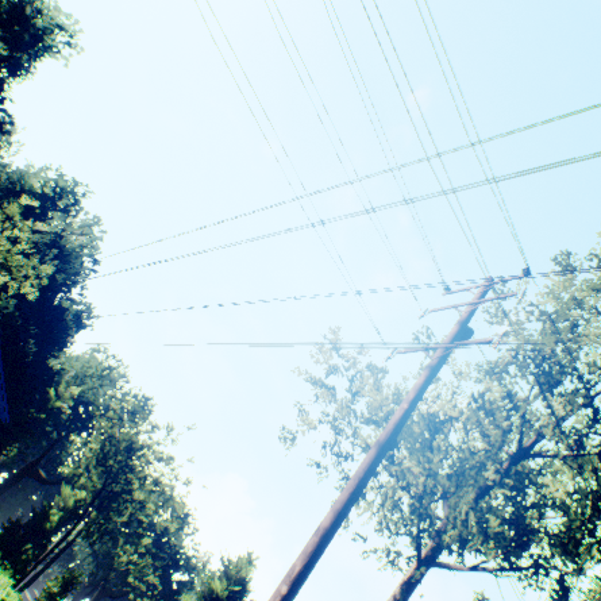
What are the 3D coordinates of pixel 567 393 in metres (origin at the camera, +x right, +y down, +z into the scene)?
(8.58, 2.93, 13.43)

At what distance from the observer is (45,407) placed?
263ft

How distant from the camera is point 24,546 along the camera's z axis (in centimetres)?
6800

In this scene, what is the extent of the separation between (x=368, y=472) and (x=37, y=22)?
6246cm

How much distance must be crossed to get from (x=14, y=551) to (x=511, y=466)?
79355 millimetres

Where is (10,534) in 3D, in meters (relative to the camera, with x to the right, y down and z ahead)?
(-43.09, 34.82, 69.63)

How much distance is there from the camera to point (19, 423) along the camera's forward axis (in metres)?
77.6

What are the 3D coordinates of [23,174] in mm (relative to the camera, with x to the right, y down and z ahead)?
(-41070, -19094, 66442)

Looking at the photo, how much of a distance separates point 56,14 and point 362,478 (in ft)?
237

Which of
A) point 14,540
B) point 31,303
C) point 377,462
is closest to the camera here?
point 377,462

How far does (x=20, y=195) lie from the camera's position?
68750 millimetres

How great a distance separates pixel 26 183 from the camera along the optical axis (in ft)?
219

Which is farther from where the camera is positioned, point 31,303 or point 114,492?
point 31,303

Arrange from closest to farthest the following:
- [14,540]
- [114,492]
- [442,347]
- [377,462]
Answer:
[377,462]
[442,347]
[114,492]
[14,540]

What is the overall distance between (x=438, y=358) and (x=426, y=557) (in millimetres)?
9269

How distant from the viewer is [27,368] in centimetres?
5774

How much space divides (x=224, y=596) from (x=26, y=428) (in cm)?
4428

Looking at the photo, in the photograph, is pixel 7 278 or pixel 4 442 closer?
pixel 7 278

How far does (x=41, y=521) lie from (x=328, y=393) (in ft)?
227

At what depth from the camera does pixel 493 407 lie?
1233 centimetres

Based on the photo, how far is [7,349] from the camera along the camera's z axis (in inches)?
2198

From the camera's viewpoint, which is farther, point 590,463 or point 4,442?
point 4,442

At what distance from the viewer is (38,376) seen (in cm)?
5716
